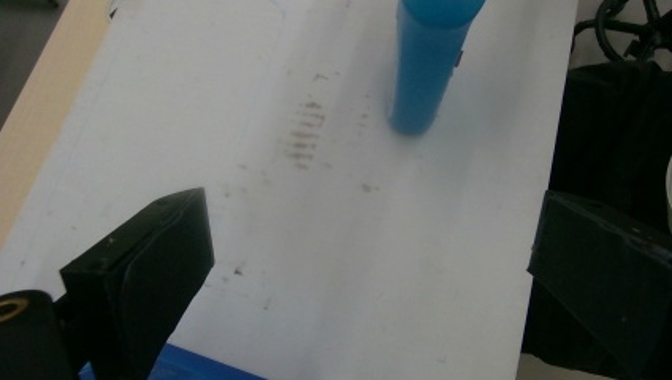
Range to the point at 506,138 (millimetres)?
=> 334 millimetres.
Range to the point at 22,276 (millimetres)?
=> 338 millimetres.
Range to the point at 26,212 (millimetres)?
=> 355 millimetres.
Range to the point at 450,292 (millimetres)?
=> 305 millimetres.
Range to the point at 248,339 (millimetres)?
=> 308 millimetres.
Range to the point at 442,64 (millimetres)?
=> 228 millimetres.
